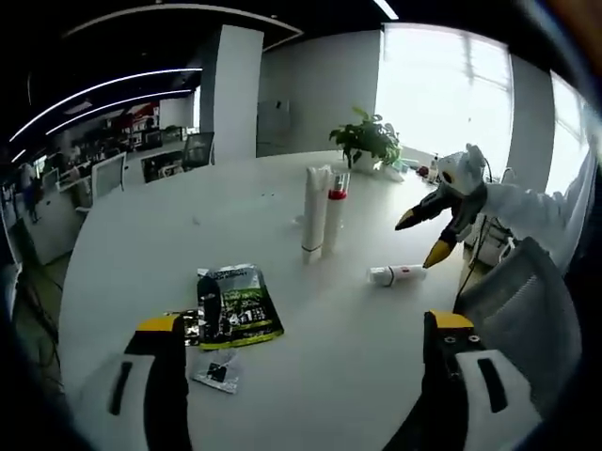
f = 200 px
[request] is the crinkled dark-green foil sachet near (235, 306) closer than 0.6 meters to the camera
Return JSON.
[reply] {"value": true}
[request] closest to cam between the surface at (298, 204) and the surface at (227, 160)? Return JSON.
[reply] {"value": "surface at (298, 204)"}
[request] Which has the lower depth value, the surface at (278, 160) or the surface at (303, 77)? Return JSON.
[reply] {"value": "surface at (278, 160)"}
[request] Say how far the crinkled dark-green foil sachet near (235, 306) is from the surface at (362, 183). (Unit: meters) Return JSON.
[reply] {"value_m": 0.754}
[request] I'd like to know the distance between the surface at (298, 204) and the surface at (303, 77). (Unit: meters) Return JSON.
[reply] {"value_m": 3.080}
